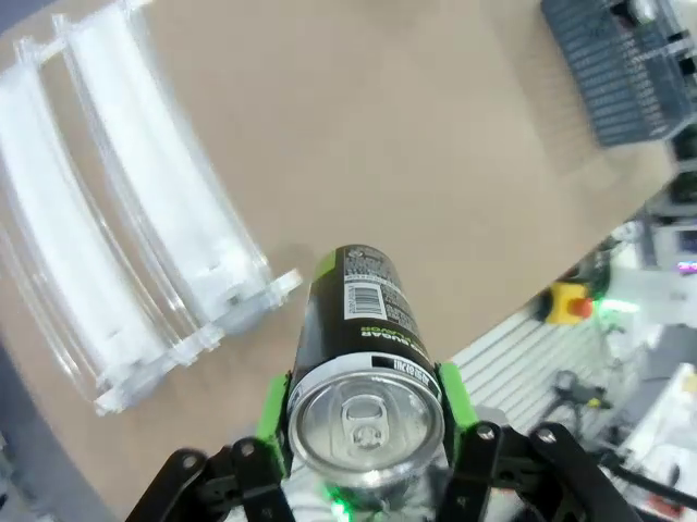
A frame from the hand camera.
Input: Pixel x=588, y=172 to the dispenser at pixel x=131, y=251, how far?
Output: around 26.0 in
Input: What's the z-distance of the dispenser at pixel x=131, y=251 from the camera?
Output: around 13.3 in
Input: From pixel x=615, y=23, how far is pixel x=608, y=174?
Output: around 10.8 in
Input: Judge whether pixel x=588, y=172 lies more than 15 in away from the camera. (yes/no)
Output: yes
